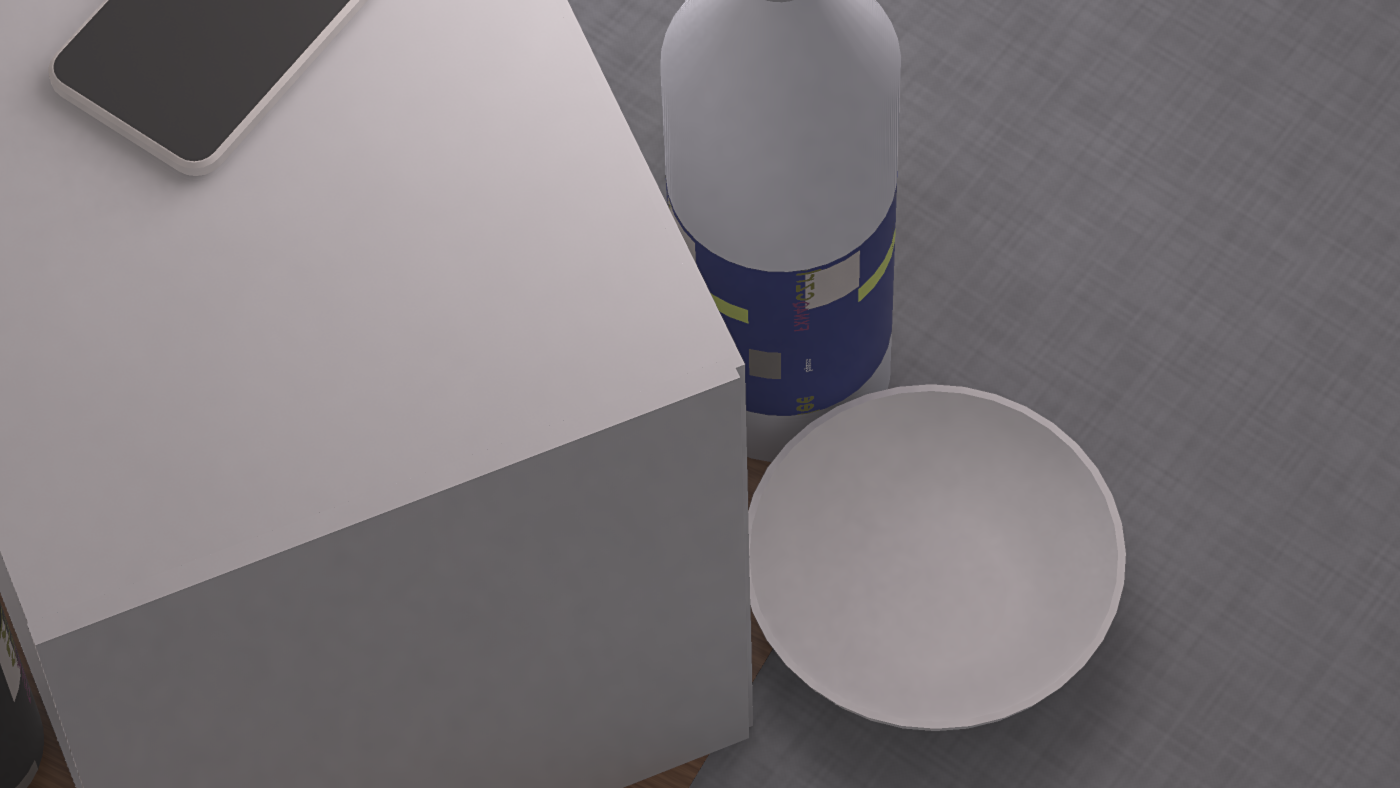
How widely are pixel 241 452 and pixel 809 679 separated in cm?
31.9

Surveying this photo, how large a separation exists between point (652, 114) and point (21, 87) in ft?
1.32

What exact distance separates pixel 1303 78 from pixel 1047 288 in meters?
0.15

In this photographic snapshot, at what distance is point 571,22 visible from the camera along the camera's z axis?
1637 mm

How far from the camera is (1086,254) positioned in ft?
6.33

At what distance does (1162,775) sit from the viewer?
1819mm

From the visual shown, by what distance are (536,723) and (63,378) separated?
258mm

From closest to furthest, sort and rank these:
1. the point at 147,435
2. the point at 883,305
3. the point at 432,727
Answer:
the point at 147,435 → the point at 432,727 → the point at 883,305

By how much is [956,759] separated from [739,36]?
32.8cm

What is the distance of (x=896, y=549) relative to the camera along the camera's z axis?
6.110ft

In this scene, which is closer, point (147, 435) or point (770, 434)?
point (147, 435)

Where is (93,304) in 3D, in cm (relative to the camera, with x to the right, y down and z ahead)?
(-20.6, -3.0, 158.7)

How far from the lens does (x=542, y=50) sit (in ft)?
5.36

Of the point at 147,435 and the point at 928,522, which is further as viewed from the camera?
the point at 928,522

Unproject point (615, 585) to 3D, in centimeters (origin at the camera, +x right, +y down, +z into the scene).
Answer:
(-3.0, 6.8, 166.5)

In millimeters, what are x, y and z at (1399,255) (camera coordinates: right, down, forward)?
(289, -57, 1928)

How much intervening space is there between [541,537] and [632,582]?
0.227 feet

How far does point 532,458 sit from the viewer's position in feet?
5.11

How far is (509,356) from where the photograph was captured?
1574 millimetres

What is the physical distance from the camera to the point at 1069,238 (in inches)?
76.16

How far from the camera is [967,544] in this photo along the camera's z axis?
1.86 meters

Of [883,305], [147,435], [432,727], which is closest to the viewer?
[147,435]
